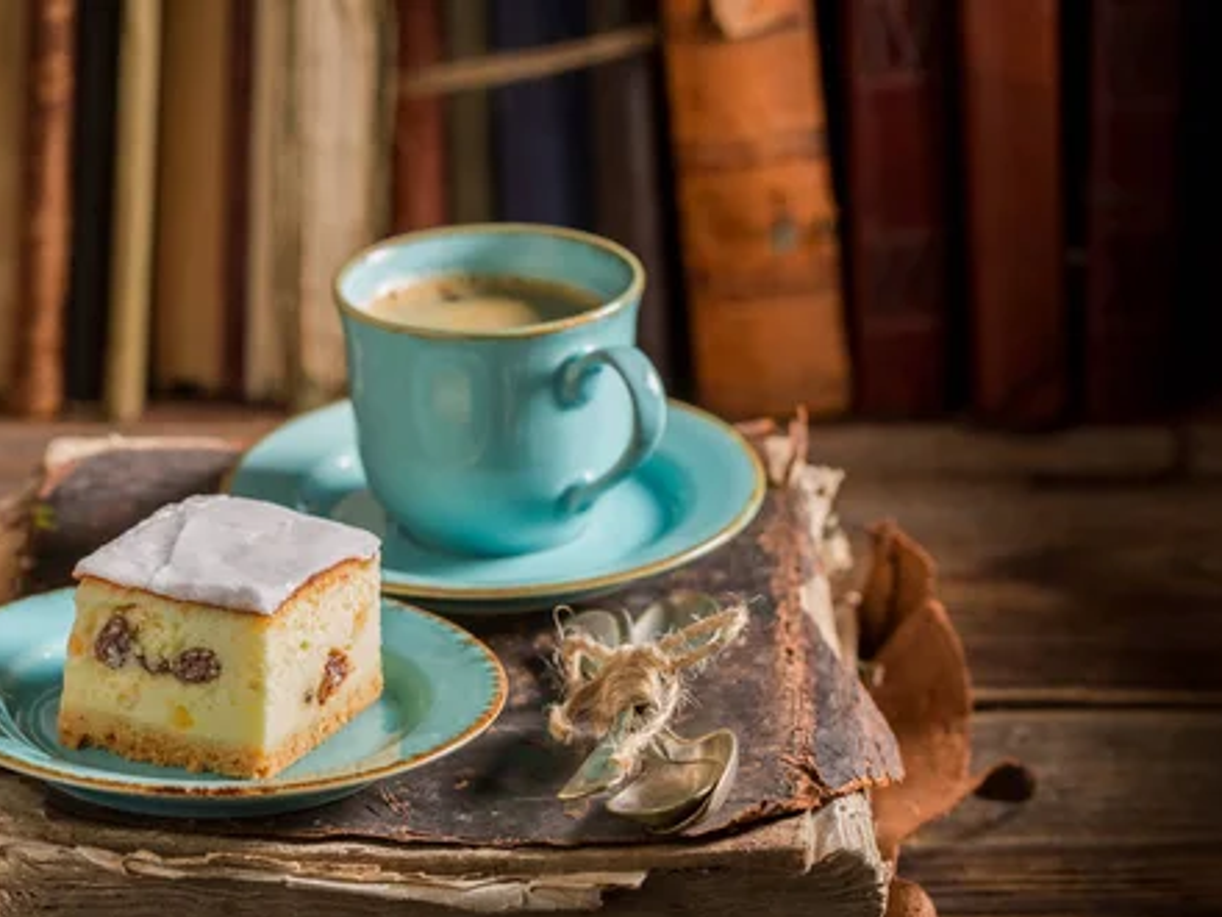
Need depth of the weathered book cover located at [454, 868] from the camera. Give it in millimetres. Format: JSON
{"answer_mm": 1017}

Need depth of the ornate silver spoon located at [679, 782] from the camera. Give it in millimetres. Format: JSON
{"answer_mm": 1026}

Need depth of the spot at [742, 62] from the camera. Give it in millimetres. Format: JSON
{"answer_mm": 1539}

Need depth of the blue plate located at [356, 757] from the camera. Give it in millimetres. Format: JSON
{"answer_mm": 1043}

